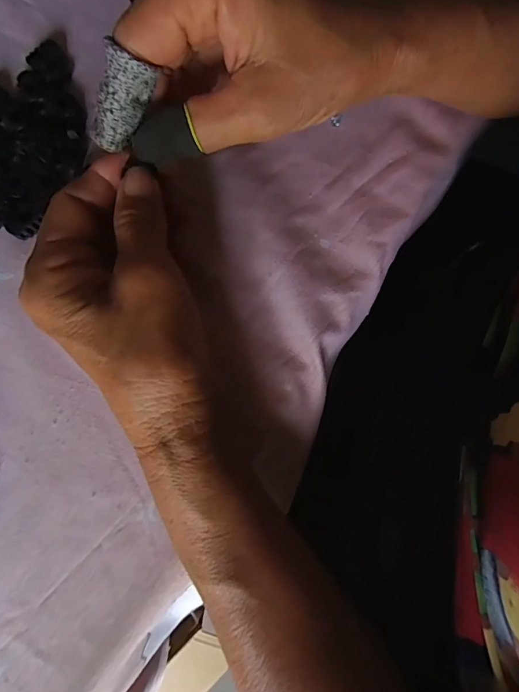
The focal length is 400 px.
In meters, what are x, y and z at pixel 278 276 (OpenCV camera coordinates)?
(0.011, -0.041, 0.224)

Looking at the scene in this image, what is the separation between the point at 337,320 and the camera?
0.23 meters

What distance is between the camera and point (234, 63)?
0.15 m

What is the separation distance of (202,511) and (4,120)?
0.25m

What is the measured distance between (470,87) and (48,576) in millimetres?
331

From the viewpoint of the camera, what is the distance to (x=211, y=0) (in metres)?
0.13

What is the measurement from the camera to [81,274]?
0.558 ft

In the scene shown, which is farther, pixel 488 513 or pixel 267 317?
pixel 267 317

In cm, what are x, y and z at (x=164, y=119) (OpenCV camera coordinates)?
(-4.1, -10.0, 16.8)

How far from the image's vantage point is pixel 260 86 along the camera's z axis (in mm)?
153

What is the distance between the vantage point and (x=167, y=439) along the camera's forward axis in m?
0.17

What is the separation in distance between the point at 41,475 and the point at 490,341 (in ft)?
0.79

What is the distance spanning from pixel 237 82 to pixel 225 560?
7.71 inches

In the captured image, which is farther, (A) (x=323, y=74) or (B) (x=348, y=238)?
(B) (x=348, y=238)

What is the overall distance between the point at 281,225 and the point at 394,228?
0.07 metres

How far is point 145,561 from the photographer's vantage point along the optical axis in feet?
0.74

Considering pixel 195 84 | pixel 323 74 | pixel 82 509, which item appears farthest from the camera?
pixel 82 509

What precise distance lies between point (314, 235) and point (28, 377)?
17.7 centimetres

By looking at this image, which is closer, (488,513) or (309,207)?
(488,513)

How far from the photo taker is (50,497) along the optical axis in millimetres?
226

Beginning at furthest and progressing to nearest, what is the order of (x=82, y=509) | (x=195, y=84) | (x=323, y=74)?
(x=82, y=509), (x=195, y=84), (x=323, y=74)

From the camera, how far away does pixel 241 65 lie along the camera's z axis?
154 millimetres

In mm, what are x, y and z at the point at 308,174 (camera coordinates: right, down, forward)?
(30, -107, 233)
